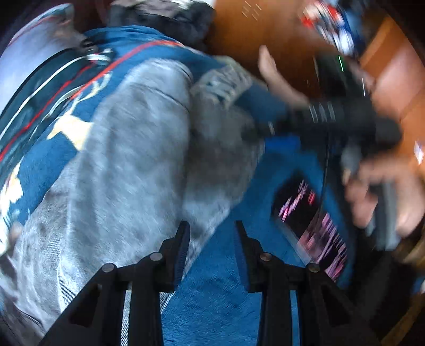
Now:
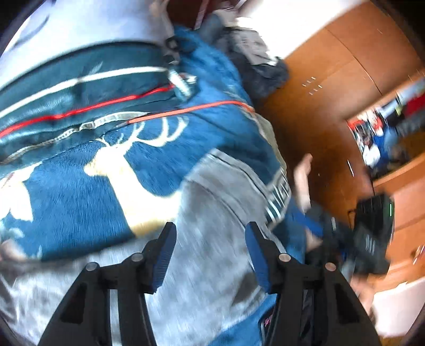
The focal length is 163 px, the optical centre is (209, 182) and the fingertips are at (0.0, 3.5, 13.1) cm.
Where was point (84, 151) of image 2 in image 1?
[47, 130]
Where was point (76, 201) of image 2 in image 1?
[45, 158]
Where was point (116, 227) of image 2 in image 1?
[69, 156]
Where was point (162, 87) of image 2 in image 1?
[86, 66]
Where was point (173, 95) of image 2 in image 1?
[96, 66]
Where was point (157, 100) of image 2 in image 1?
[86, 75]
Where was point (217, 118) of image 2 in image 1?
[136, 58]
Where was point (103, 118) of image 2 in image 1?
[54, 106]
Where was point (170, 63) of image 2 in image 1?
[87, 52]
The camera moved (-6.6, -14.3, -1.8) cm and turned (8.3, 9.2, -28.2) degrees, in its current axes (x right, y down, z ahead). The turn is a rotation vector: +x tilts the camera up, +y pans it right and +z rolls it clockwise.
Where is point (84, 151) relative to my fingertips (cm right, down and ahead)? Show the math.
In image 1: (47, 130)
Lens distortion: too large to triangulate
Estimated depth: about 14.6 cm
Right of the camera: about -14.5 cm
Down from the camera: about -3.7 cm
From the fingertips = (right, down, depth) - fingertips = (-14.5, -3.7, 14.6) - (0.0, 3.5, 13.1) = (-14.5, -7.2, 1.5) cm
Between the fingers? no
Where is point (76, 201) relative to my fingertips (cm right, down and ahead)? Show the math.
In image 1: (45, 158)
Lens distortion: too large to triangulate
Estimated depth: about 12.8 cm
Right of the camera: about -13.9 cm
Down from the camera: about 2.0 cm
From the fingertips = (right, down, depth) - fingertips = (-13.9, 2.0, 12.8) - (0.0, 3.5, 13.1) = (-13.9, -1.5, -0.3) cm
Between the fingers? no
